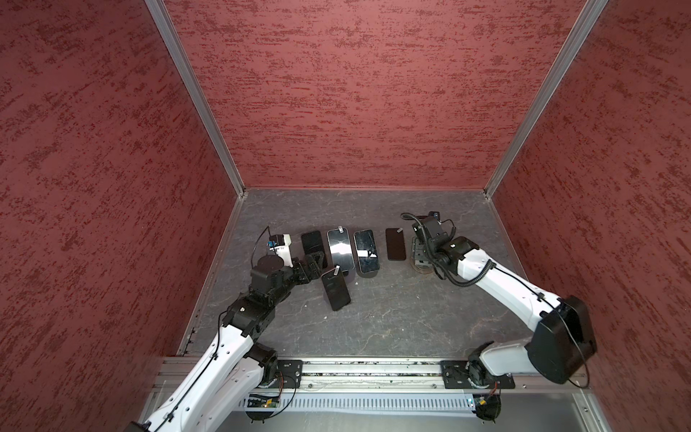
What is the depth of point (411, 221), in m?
1.121
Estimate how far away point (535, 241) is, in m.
0.965
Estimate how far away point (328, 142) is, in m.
1.057
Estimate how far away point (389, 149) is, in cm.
108.4
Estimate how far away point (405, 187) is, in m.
1.271
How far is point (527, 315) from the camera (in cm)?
45.9
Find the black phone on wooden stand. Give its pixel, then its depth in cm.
(312, 243), 91.6 cm
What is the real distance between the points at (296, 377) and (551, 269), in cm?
88.9
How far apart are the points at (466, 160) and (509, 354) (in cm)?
80.7
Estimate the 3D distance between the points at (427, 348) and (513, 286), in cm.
43.0
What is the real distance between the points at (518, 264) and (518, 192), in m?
0.293
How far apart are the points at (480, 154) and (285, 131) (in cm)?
81.3
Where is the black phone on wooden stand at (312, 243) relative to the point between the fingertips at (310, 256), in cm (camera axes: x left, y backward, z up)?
1.5, -14.0, 2.3
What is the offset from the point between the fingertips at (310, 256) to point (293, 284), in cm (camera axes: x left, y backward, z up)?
2.3, 11.5, -5.2
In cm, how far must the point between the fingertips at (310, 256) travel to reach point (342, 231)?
17.2
